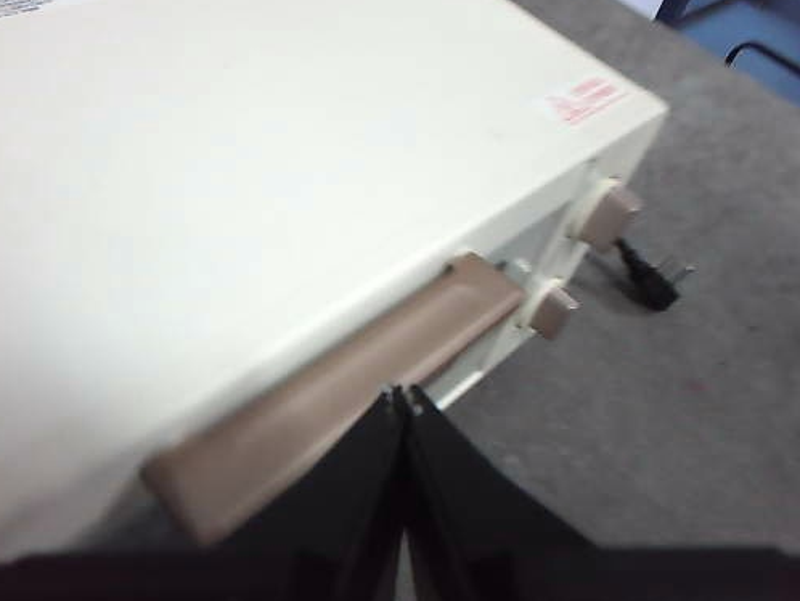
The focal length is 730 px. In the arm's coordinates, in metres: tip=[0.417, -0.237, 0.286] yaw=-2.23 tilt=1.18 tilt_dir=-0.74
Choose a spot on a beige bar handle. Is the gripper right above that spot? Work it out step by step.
Beige bar handle: at (217, 478)
Where the gripper would land: (354, 594)
Offset right in the image ≈ -0.036 m
Offset up in the image ≈ 0.032 m
Image right, in the arm's axes = (cos(yaw), sin(yaw)) = (cos(-2.23), sin(-2.23)) = (-0.612, -0.790)
Image up, in the arm's axes = (-sin(yaw), cos(yaw)) = (0.790, -0.612)
Move = offset right * image right + offset up * image up = -0.036 * (-0.612, -0.790) + 0.032 * (0.790, -0.612) = (0.047, 0.009) m
Goal = tip + move = (0.417, -0.237) + (0.047, 0.009) = (0.464, -0.228) m
Distance to move = sqrt(0.047^2 + 0.009^2) = 0.048 m
Lined up (within 0.02 m)? 0.048 >= 0.02, so no
